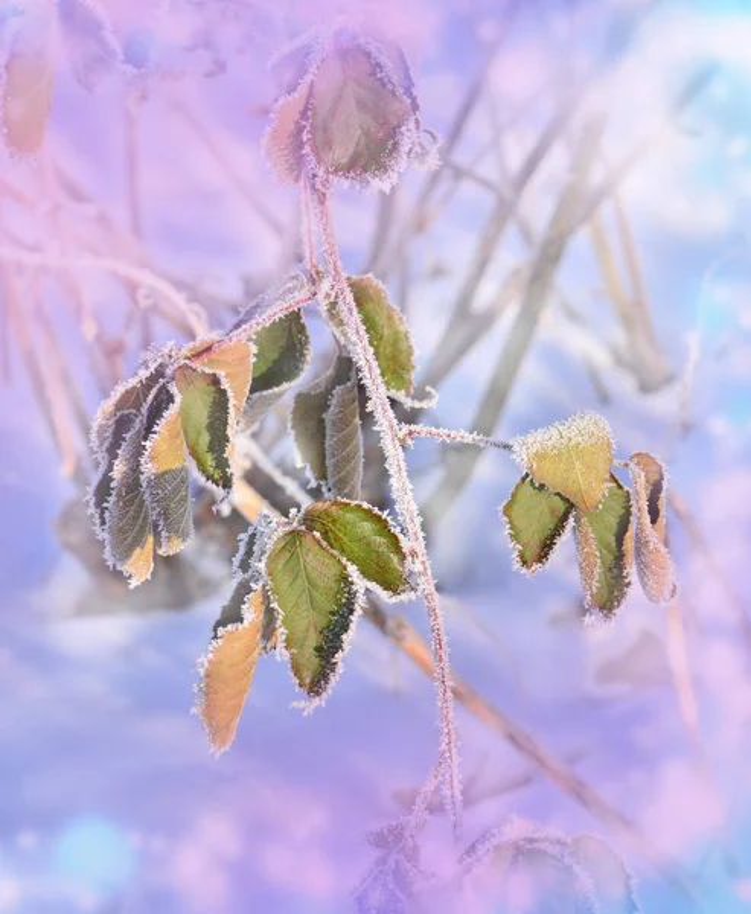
Input: distance the green leaf @ x=311, y=607 and the frost-covered twig @ x=398, y=492
Use metres.
Output: 0.043 m.
Input: Please tell me the depth of the yellow leaf @ x=230, y=669 as seen from the camera. Use metres.
Output: 0.335 m.
Input: dist the frosted leaf @ x=166, y=471 to the yellow leaf @ x=230, y=669 (metres)?
Output: 0.056 m.
Input: What's the span of the frosted leaf @ x=166, y=471 along its longest direction (metres)?
Output: 0.046 m.
Input: Work out how long the yellow leaf @ x=230, y=669 is. Use metres.
Output: 0.042 m.
Input: Measure longest side of the frost-covered twig @ x=398, y=492. Use metres.
Output: 0.184 m.
Input: From where this photo was taken, how far away is the frosted leaf @ x=166, y=471 (metres)?
Output: 0.351 m.
Input: Let's figure out how wide the frost-covered twig @ x=398, y=492 is. Use metres.
Output: 0.004 m.
